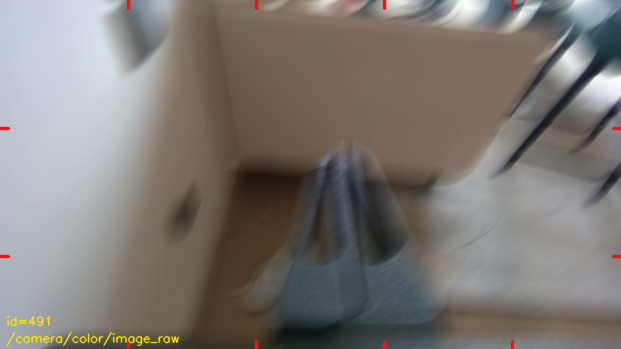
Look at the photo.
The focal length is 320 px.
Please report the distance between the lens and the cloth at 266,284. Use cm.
91.3
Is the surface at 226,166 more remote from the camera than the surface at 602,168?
no
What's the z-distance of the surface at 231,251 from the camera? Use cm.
102.8
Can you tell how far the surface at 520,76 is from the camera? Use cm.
80.2
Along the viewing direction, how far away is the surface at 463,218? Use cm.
117.0
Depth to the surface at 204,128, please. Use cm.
78.9
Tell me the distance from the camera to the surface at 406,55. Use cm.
76.8
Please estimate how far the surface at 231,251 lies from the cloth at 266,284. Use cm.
18.6
